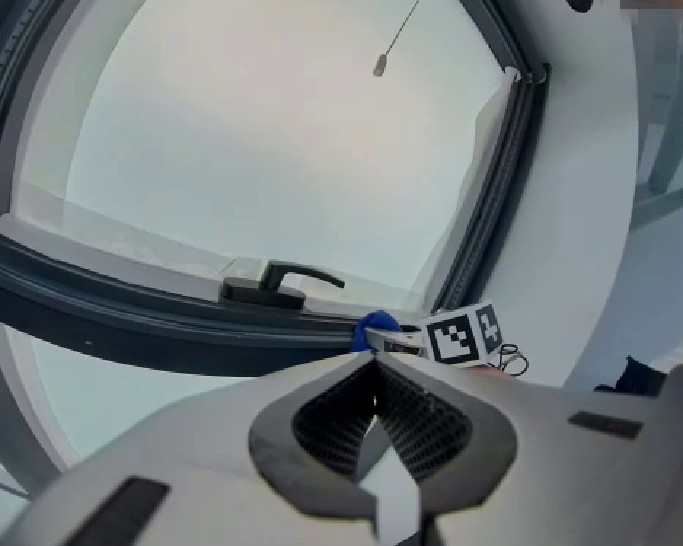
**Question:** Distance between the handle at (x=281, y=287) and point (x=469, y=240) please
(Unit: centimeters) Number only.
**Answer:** 41.2

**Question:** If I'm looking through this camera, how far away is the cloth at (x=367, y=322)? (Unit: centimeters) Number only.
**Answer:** 35.1

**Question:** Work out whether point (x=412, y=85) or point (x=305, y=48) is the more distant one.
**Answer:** point (x=412, y=85)

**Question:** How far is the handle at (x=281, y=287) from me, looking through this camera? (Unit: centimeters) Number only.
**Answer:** 32.0

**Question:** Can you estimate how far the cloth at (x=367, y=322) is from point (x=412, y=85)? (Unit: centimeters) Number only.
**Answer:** 41.7

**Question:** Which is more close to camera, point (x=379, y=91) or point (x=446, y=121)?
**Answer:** point (x=379, y=91)

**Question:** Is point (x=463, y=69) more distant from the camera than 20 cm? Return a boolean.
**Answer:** True

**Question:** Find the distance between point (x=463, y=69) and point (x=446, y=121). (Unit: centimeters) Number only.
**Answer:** 14.8

